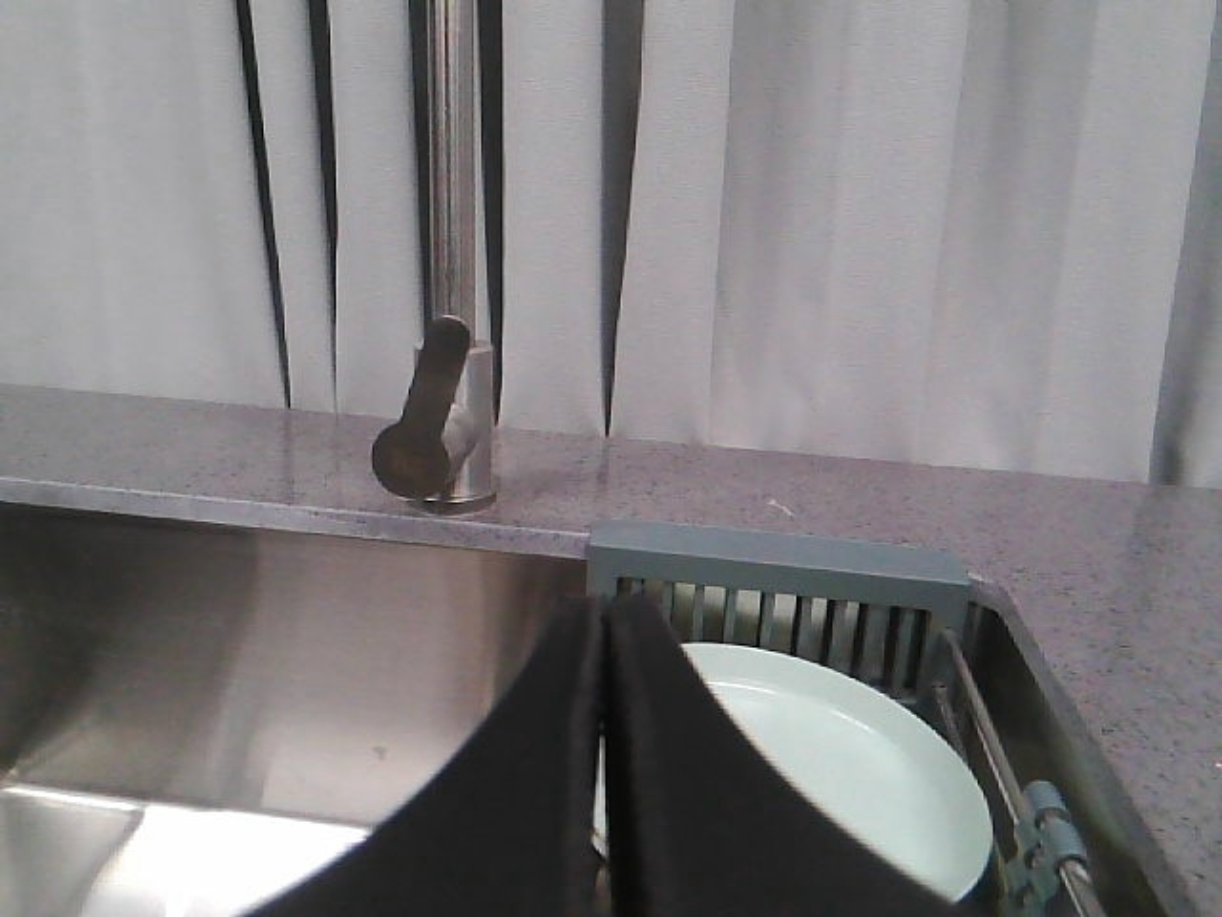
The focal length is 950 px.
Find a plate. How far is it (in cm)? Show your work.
Pixel: (850, 749)
Edge pixels: (715, 644), (988, 856)
Size in pixels = √((988 - 715)² + (856 - 644)²) = 346 px
Real size ≈ 16.3 cm
Depth = focal length · real size / size in pixels = 950 · 16.3 / 346 = 44.8 cm
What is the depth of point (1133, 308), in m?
0.587
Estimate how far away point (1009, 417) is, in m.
0.623
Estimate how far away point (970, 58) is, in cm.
57.1
